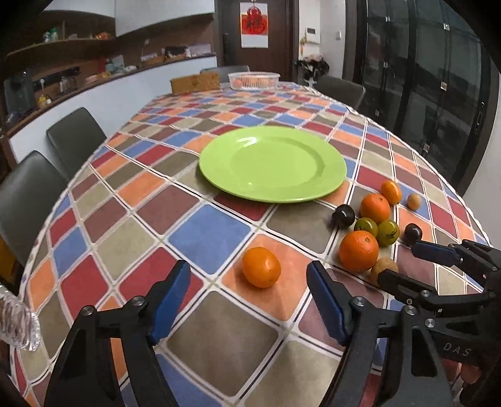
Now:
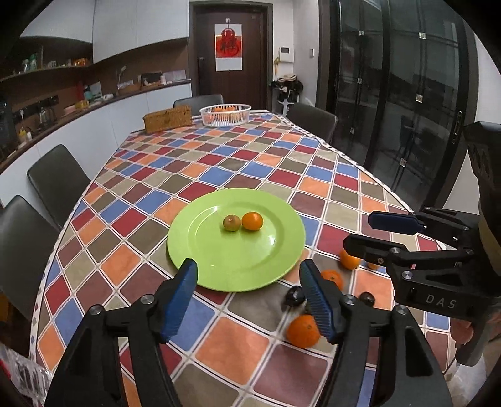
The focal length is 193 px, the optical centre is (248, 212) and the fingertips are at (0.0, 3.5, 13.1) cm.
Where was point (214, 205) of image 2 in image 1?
[250, 137]
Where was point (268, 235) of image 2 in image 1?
[308, 163]
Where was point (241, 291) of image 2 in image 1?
[284, 201]
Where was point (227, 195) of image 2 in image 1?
[262, 131]
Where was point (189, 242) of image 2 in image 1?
[223, 163]
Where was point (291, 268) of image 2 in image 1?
[334, 189]
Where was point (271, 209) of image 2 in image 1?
[309, 145]
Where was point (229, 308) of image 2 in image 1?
[269, 225]
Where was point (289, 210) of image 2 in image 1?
[328, 147]
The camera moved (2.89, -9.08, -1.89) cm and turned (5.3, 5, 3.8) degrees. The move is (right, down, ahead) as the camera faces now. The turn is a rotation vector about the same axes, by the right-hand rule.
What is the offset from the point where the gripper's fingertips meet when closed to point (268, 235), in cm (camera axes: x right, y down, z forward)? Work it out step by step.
Same point in image 1: (308, 163)
Lens distortion: small
With the camera's turn undone = (308, 163) rotated by (-5.3, -5, -3.8) degrees = (286, 179)
Shift in y = 179 - 235 = -56 px
Pixels from centre = 179 - 212 = -33 px
Depth = (focal length · move down - pixels from centre · move ahead) / shift = (193 · (-9.08) - (-33) · (-1.89)) / (-56) = (-1752.44 - 62.37) / (-56) = -1814.81 / (-56) = 32.4 cm
Right of the camera = (x - centre x) · depth / focal length = (268 - 248) · 32.4 / 193 = 3.4 cm
Down from the camera = (y - centre y) · depth / focal length = (235 - 212) · 32.4 / 193 = 3.9 cm
Offset = (right, down, depth) - fingertips = (3.4, 3.9, 32.4) - (0.0, 3.5, 13.1) = (3.4, 0.4, 19.3) cm
Would the fingertips close on that exact spot? no
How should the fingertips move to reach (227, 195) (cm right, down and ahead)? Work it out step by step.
Same point in image 1: (262, 131)
Lens distortion: too large to triangulate
Estimated depth ≈ 38.0 cm
Right of the camera ≈ -4.2 cm
Down from the camera ≈ -3.5 cm
Offset = (right, down, depth) - fingertips = (-4.2, -3.5, 38.0) - (0.0, 3.5, 13.1) = (-4.2, -7.0, 24.9) cm
Would the fingertips close on that exact spot? no
